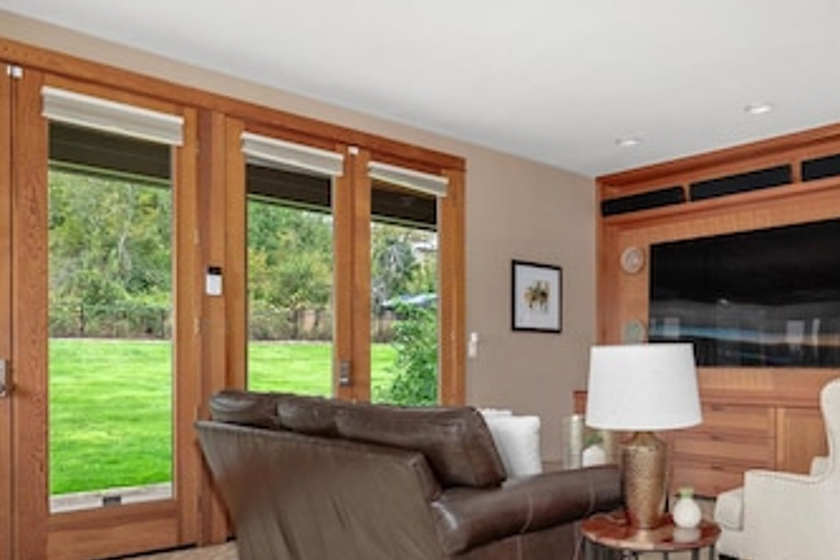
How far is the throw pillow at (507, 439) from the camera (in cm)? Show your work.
Opposite edges: (498, 408), (527, 478)
Real span ≈ 27.4 cm
Span in the image = √((527 - 498)² + (478 - 408)²) = 76 px
Focal length ≈ 750 px
Distance = focal length · real span / span in the image = 750 · 27.4 / 76 = 270.4 cm
